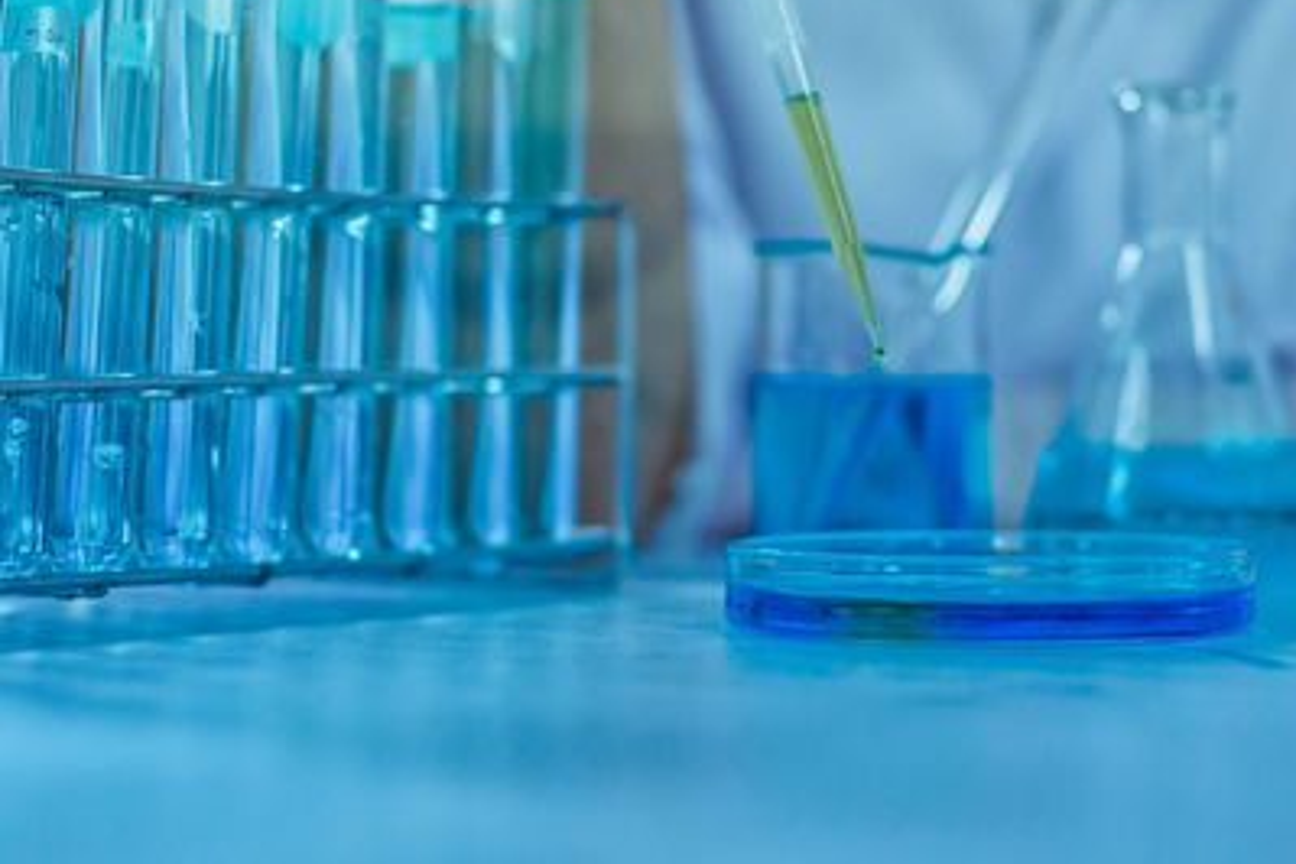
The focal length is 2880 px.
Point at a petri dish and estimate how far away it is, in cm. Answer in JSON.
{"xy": [989, 583], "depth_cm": 50.5}
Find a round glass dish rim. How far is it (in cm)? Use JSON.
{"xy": [995, 563], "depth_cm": 52.5}
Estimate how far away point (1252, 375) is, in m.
0.651
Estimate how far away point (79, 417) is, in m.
0.528
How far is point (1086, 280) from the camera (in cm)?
74.3
